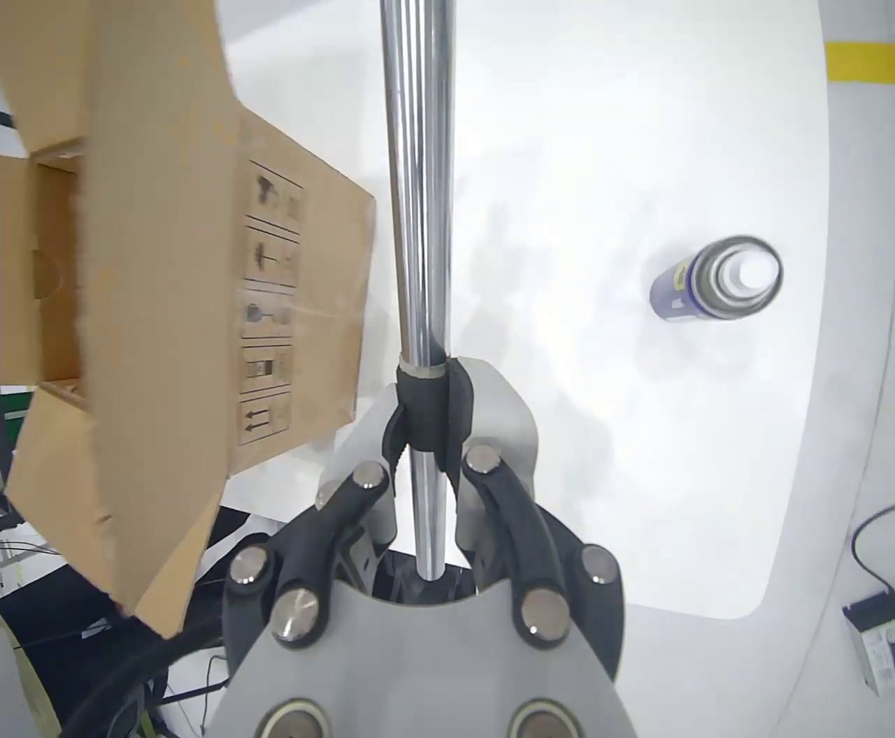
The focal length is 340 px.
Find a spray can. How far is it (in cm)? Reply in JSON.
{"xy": [713, 279], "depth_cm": 17.1}
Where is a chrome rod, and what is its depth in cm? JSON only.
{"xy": [414, 210], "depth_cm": 8.3}
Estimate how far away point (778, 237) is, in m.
0.23
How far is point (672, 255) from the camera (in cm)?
26.0
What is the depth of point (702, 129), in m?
0.24
